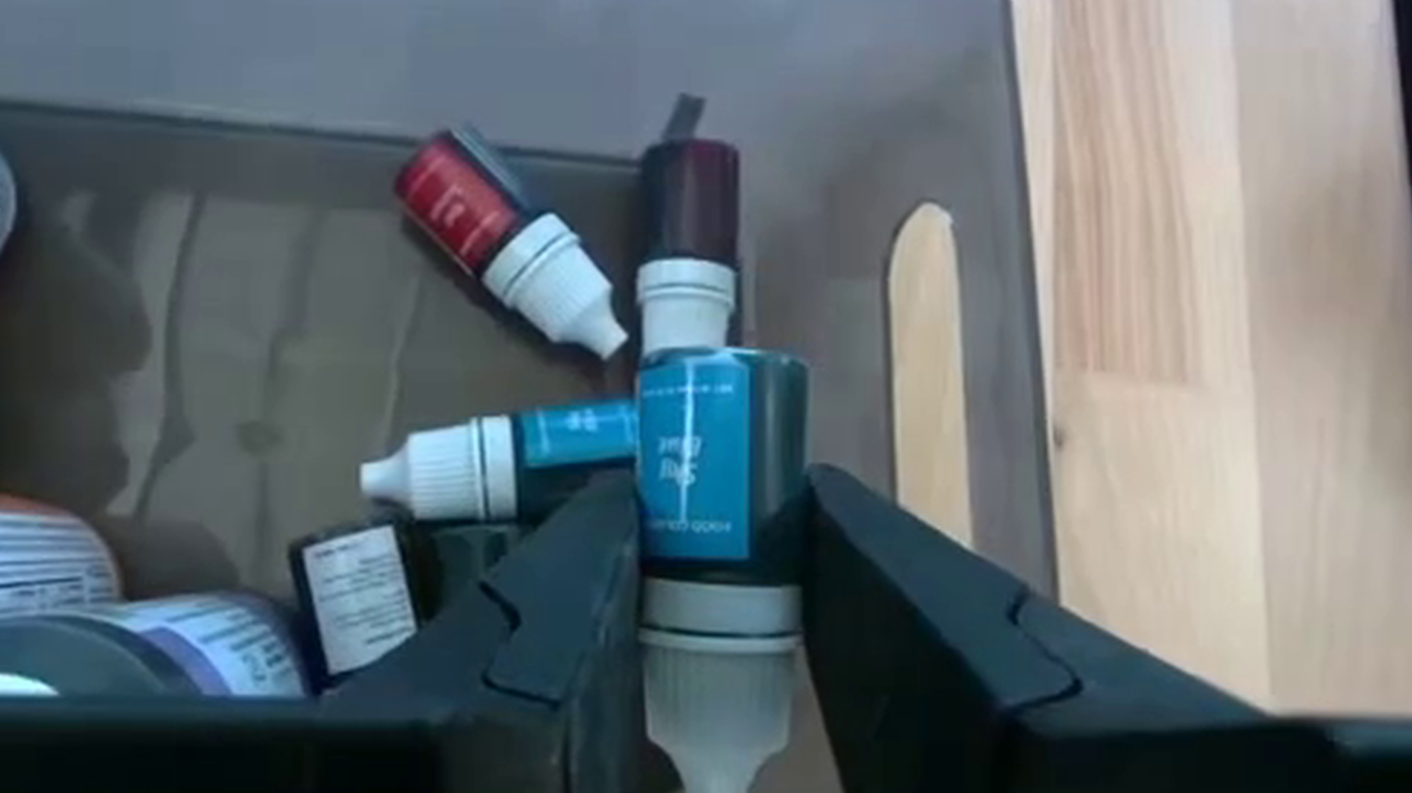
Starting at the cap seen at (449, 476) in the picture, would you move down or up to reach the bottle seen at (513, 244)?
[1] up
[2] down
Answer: [1] up
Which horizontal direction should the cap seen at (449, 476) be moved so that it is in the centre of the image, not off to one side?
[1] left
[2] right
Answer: [2] right
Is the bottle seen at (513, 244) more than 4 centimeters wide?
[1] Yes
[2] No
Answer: [2] No
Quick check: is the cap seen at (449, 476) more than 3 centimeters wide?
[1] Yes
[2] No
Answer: [2] No
